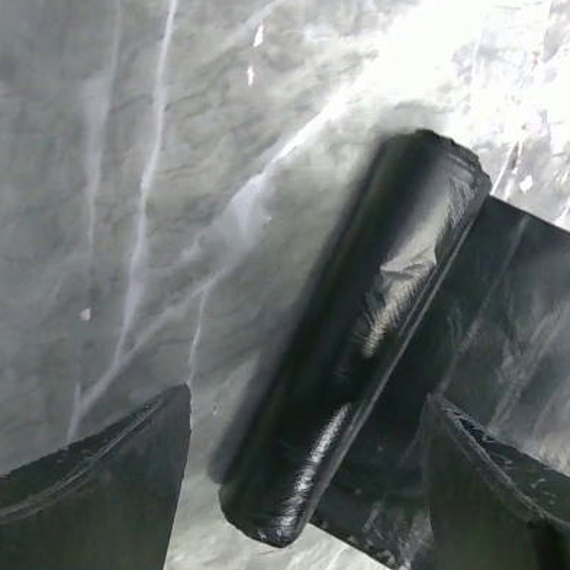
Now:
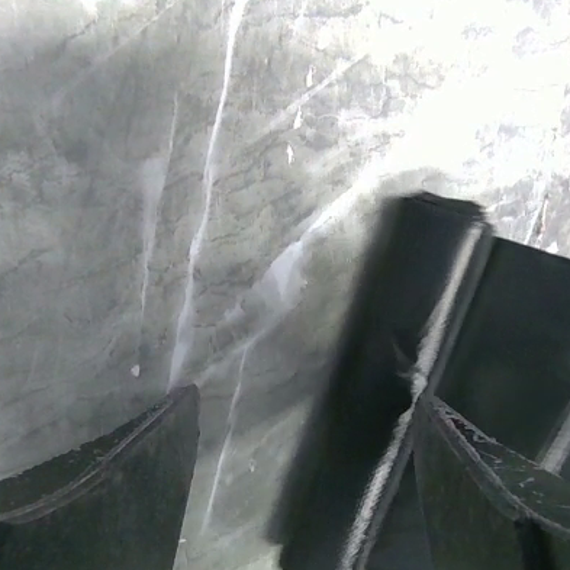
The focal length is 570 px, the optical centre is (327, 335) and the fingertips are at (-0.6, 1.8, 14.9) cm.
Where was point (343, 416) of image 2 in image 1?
[309, 366]
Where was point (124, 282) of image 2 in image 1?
[67, 218]
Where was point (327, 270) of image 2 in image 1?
[292, 205]
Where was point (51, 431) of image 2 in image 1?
out of view
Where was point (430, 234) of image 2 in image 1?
[420, 175]
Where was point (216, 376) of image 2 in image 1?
[174, 318]
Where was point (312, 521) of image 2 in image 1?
[267, 466]
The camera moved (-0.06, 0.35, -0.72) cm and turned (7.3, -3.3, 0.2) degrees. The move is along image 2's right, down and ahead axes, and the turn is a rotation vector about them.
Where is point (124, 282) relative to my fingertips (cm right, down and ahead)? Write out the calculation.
Same point in image 1: (67, 218)
Lens distortion: small
With the camera's turn undone = (67, 218) rotated by (-7.3, 3.3, -0.2) degrees = (110, 295)
Parallax in x = 110 − 124 = -14 px
Pixels from centre = 110 − 327 = -217 px
Depth = (focal length × move right − pixels from centre × move ahead) ÷ parallax = (570 × (-0.06) − (-217) × (-0.72)) ÷ (-14) = (-34.2 − 156.24) ÷ (-14) = -190.44 ÷ (-14) = 13.6 cm
Right of the camera = (x − centre x) × depth ÷ focal length = (124 − 327) × 13.6 ÷ 570 = -4.8 cm
Down from the camera = (y − centre y) × depth ÷ focal length = (282 − 335) × 13.6 ÷ 570 = -1.3 cm
From the fingertips = (right, down, depth) − fingertips = (-4.8, -1.3, 13.6) − (-0.6, 1.8, 14.9) = (-4.2, -3.1, -1.3) cm
Between the fingers? no
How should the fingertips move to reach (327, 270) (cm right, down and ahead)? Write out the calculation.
Same point in image 1: (292, 205)
Lens distortion: small
With the camera's turn undone = (292, 205) rotated by (-7.3, 3.3, -0.2) degrees = (325, 280)
Parallax in y = 280 − 270 = 10 px
Pixels from centre = 280 − 335 = -55 px
Depth = (focal length × move down − pixels from centre × move ahead) ÷ parallax = (570 × 0.35 − (-55) × (-0.72)) ÷ 10 = (199.5 − 39.6) ÷ 10 = 159.9 ÷ 10 = 16.0 cm
Right of the camera = (x − centre x) × depth ÷ focal length = (327 − 327) × 16.0 ÷ 570 = 0.0 cm
Down from the camera = (y − centre y) × depth ÷ focal length = (270 − 335) × 16.0 ÷ 570 = -1.8 cm
From the fingertips = (right, down, depth) − fingertips = (0.0, -1.8, 16.0) − (-0.6, 1.8, 14.9) = (0.6, -3.6, 1.1) cm
Between the fingers? no
